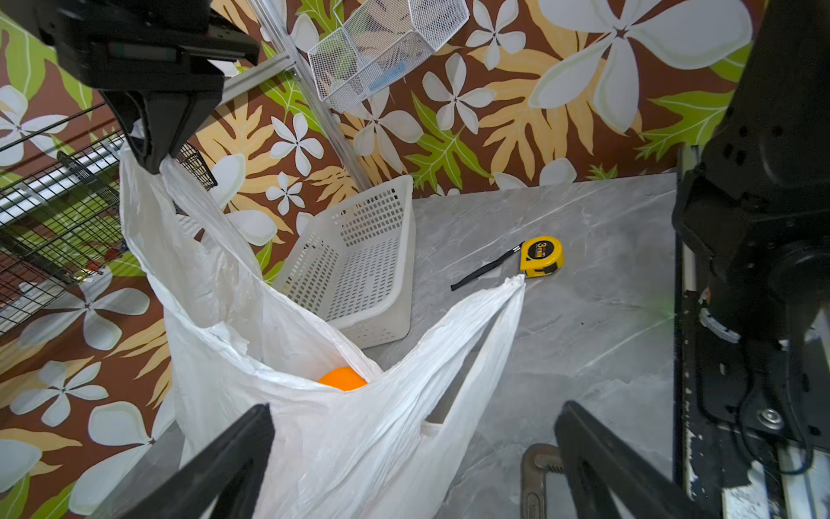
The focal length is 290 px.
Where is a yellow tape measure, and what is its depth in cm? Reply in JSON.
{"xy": [543, 256], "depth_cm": 39.4}
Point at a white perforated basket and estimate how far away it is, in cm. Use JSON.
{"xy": [347, 267], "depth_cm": 64.8}
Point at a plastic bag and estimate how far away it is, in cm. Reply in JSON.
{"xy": [243, 363], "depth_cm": 23.8}
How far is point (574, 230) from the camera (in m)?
0.437
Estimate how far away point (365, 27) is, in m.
0.574
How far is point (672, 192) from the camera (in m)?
0.407
